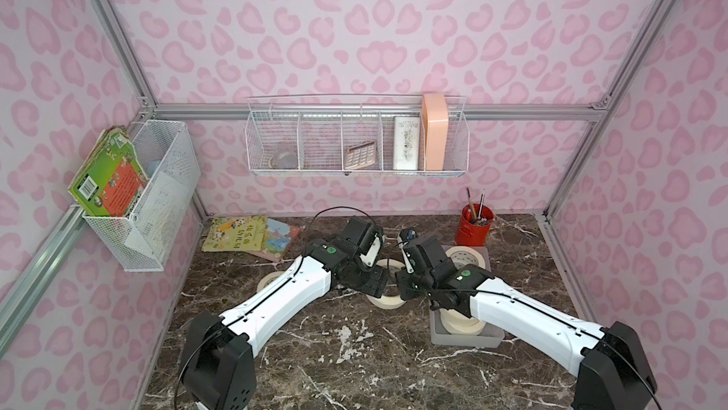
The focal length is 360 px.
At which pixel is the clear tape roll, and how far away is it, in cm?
(279, 160), 95.0 cm
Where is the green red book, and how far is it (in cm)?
(112, 178), 73.4 cm
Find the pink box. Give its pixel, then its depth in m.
(435, 118), 0.828 m
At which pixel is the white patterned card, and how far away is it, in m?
(406, 156), 0.954 m
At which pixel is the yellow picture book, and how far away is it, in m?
(227, 233), 1.182 m
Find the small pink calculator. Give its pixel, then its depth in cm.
(362, 155), 95.8 cm
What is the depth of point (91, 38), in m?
0.771
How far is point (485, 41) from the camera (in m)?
0.866
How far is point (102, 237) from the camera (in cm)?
73.3
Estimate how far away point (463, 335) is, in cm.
93.8
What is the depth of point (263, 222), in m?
1.205
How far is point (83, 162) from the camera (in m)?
0.671
